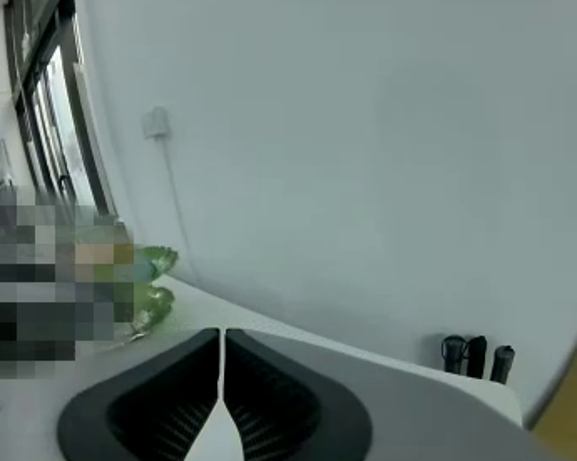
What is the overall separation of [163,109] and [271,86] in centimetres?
37.0

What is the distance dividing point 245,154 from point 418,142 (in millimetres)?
367

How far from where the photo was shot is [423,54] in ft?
1.155

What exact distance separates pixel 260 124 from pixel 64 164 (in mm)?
2517

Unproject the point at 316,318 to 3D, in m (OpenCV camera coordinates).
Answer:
(0.079, 0.230, 0.662)

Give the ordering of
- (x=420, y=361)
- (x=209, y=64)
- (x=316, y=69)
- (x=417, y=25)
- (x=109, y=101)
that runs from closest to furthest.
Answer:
1. (x=417, y=25)
2. (x=316, y=69)
3. (x=209, y=64)
4. (x=420, y=361)
5. (x=109, y=101)

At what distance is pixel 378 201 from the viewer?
0.487 metres

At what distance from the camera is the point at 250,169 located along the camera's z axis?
0.583 metres

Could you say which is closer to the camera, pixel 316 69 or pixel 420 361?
pixel 316 69

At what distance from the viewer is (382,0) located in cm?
33.5

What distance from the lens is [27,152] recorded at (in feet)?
8.144

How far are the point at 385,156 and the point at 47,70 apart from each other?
9.936 ft

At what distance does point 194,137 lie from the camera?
2.031ft

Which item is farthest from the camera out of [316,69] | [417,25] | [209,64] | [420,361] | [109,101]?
[109,101]

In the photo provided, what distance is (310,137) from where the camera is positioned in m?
0.494

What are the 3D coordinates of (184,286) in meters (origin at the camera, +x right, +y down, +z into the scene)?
(-0.308, 0.176, 0.712)

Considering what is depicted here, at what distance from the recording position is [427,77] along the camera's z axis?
1.202 feet

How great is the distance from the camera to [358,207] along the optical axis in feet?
1.672

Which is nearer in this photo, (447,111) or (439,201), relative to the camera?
(447,111)

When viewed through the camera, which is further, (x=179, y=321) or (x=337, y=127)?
(x=179, y=321)

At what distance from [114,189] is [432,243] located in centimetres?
107.8

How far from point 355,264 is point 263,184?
0.901 feet

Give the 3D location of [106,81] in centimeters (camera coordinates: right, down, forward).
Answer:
(-65.8, -56.9, 68.2)
